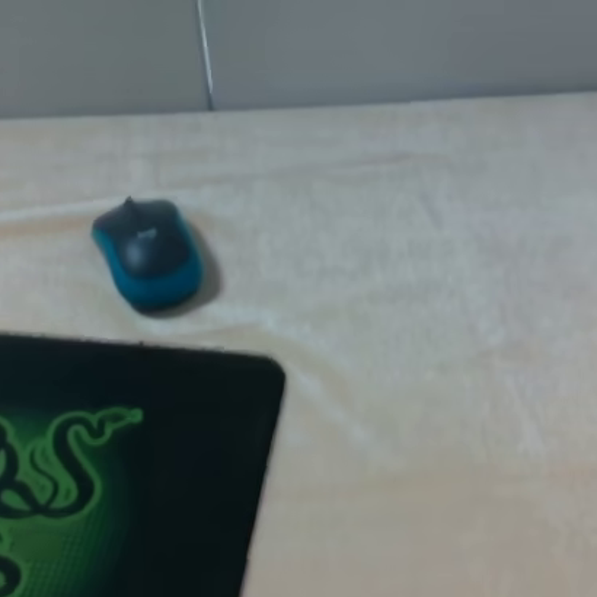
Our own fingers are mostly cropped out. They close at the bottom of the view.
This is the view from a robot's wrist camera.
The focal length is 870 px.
Determine the left-right offset of the mouse at [144, 252] from the fingertips.
[A] right 75 mm
[B] left 75 mm
B
